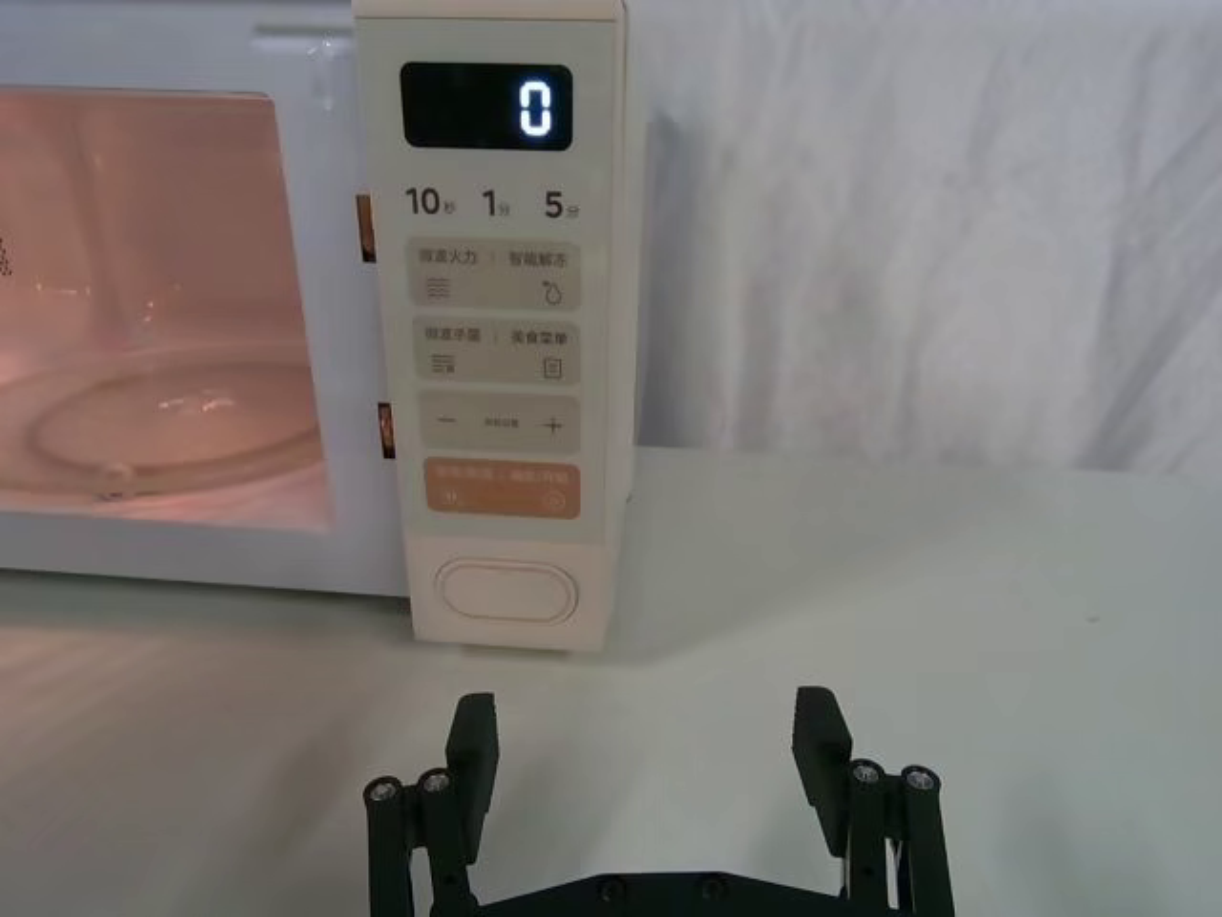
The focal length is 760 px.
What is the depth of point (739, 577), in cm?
39.4
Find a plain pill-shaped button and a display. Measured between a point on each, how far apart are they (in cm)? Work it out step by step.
Plain pill-shaped button: at (506, 591), depth ≈ 30.2 cm
Display: at (487, 107), depth ≈ 22.8 cm
Difference across the image ≈ 16.0 cm
Depth difference = 30.2 - 22.8 = 7.4 cm
Total distance = √(difference across the image² + depth difference²) = √(16.0² + 7.4²) = 17.6 cm
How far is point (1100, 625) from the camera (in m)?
0.363
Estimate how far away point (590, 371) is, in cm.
26.1
